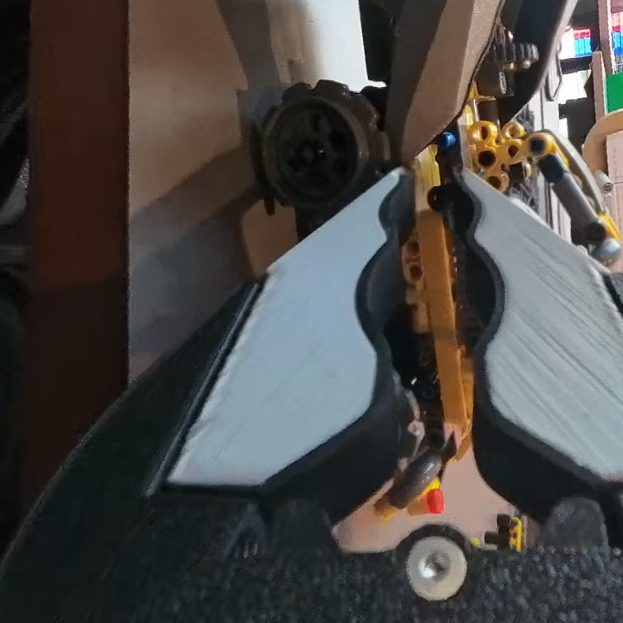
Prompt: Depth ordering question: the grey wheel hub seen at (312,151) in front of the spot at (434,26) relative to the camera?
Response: Nope

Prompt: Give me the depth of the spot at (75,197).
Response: Approx. 13.2 centimeters

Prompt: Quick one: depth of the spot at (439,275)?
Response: Approx. 14.8 centimeters

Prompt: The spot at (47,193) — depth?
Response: Approx. 13.6 centimeters

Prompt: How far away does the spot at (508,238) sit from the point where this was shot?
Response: Approx. 9.9 centimeters

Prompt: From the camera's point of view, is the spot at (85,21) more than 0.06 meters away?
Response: Yep

